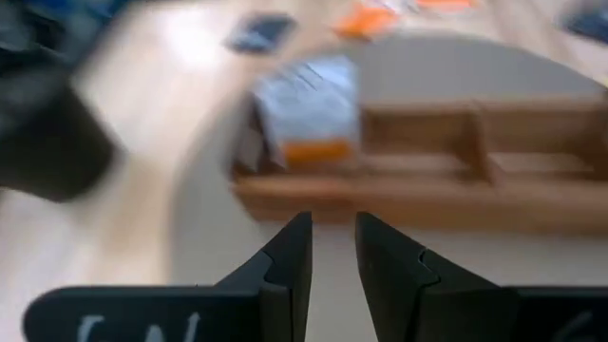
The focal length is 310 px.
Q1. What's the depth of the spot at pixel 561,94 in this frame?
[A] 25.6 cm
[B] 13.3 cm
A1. A

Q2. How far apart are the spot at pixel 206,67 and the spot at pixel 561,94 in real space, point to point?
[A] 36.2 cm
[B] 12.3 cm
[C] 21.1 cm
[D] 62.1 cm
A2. A

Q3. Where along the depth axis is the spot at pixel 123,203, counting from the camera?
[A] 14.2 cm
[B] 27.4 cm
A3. B

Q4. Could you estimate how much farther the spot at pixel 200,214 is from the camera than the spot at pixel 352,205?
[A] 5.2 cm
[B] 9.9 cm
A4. A

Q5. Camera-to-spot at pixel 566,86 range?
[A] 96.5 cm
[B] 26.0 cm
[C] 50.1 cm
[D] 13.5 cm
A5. B

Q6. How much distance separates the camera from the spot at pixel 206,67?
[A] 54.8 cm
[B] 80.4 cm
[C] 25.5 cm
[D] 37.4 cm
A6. D

